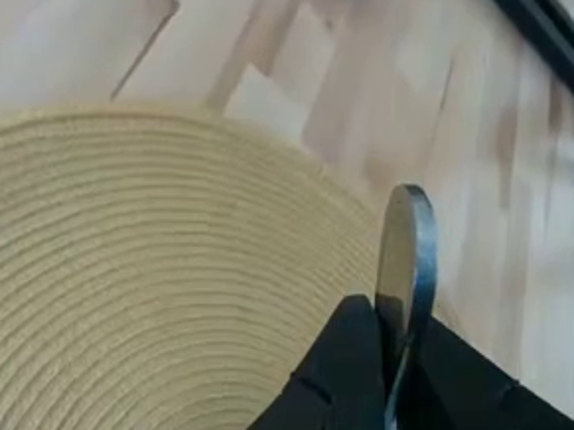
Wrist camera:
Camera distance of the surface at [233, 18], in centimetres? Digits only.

33.6

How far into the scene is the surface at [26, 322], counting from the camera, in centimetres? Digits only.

21.9

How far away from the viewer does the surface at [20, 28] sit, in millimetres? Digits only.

257

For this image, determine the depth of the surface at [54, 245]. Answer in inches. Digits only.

9.2

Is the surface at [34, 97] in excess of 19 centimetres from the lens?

Yes.

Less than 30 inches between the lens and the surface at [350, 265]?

Yes.

